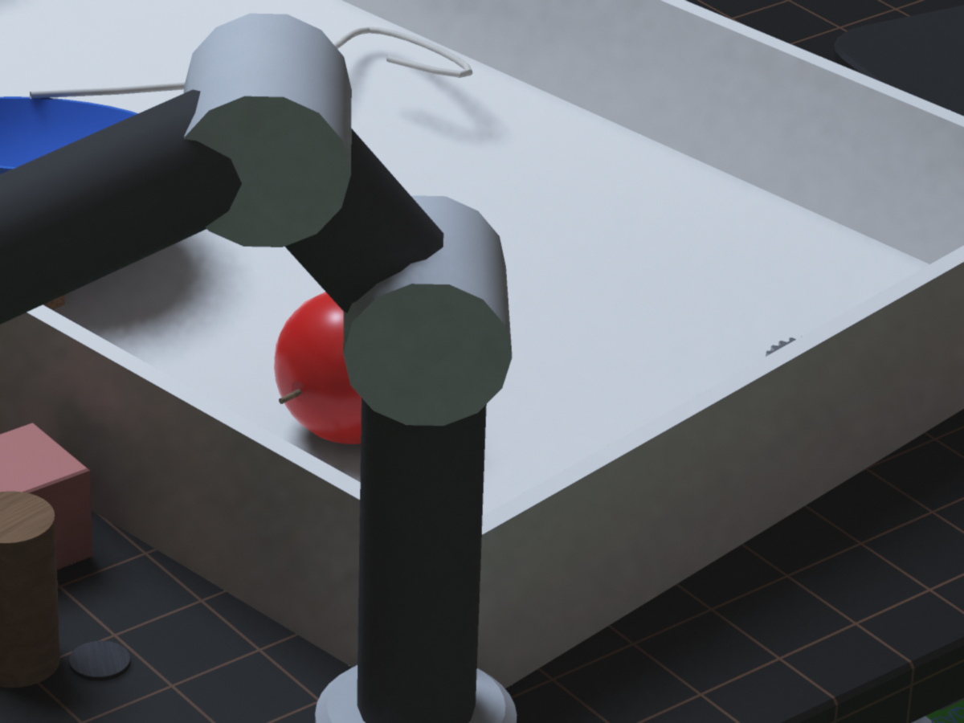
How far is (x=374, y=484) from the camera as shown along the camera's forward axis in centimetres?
115.0

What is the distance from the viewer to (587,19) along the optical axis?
1.65 m

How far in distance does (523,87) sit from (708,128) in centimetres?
11.4

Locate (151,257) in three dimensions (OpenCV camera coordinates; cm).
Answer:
(-14.5, -4.6, 153.8)

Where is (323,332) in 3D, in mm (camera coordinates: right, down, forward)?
(-62, -11, 1378)

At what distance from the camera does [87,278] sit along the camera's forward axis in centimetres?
105.9

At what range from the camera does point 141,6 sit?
1755 mm

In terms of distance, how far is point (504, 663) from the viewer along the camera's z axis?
4.180 feet

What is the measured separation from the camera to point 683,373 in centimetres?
146.8

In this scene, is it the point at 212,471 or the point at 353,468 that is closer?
the point at 212,471

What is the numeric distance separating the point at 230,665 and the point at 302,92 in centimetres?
29.6

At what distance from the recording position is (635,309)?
4.961ft

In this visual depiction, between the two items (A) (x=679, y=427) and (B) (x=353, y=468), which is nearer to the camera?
(A) (x=679, y=427)

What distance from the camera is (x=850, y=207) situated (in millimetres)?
1575

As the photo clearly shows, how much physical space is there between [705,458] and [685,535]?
3.2 centimetres

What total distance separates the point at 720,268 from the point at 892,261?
0.256 ft
